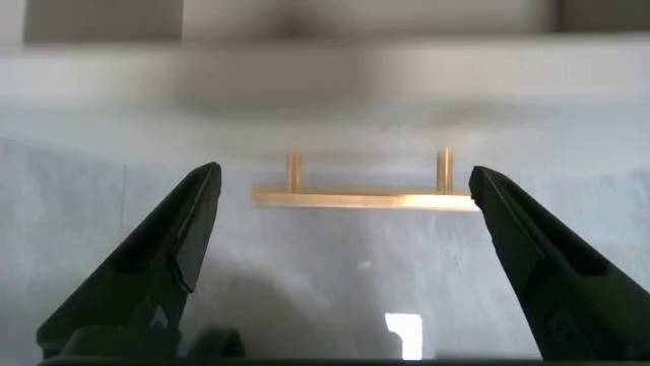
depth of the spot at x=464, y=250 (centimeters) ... 27.2
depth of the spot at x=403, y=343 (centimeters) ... 27.5
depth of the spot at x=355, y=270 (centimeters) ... 27.9
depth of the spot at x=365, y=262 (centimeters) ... 27.9
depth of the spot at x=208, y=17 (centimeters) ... 28.9
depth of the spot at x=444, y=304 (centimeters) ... 27.1
